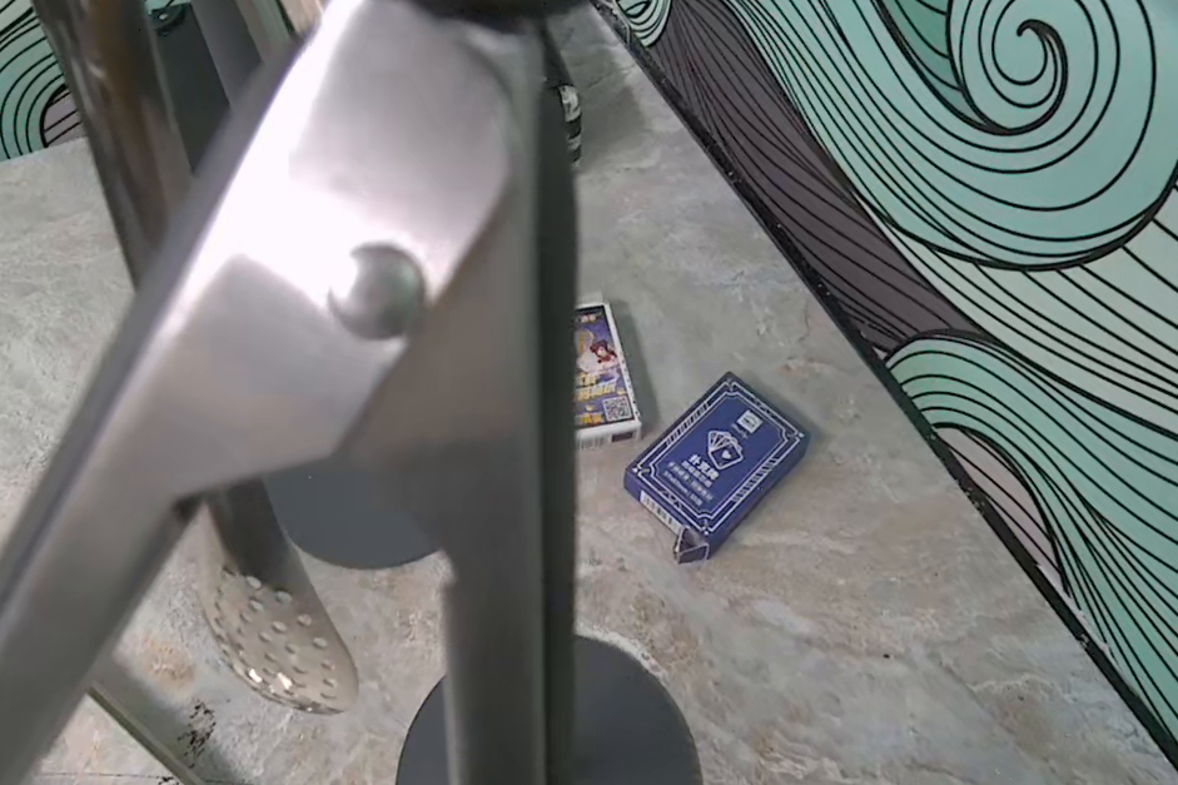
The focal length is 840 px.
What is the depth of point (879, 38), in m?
0.469
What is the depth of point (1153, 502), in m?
0.388
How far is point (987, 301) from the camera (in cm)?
44.7
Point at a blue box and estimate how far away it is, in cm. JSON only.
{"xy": [727, 450], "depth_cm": 48.2}
